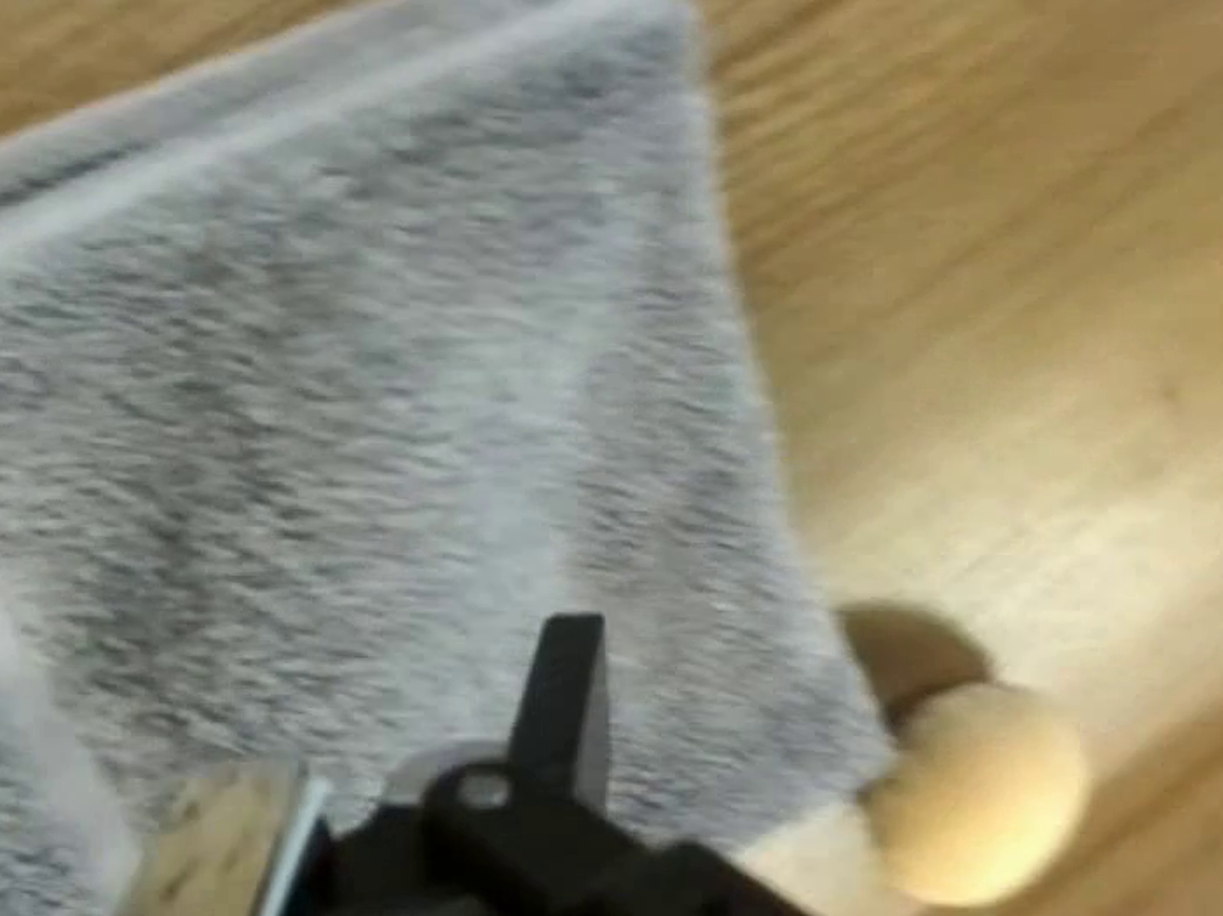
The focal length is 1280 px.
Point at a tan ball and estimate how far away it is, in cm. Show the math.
Location: (974, 806)
Edge pixels: (926, 901), (1026, 691)
Span in the image = √((1026 - 926)² + (901 - 691)²) = 233 px
True span ≈ 5.2 cm
Depth = focal length × true span / span in the image = 1280 × 5.2 / 233 = 28.6 cm
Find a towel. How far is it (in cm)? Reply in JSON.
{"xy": [152, 440], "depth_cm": 19.1}
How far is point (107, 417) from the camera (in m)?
0.186
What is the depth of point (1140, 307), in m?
0.271
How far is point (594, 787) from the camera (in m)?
0.135
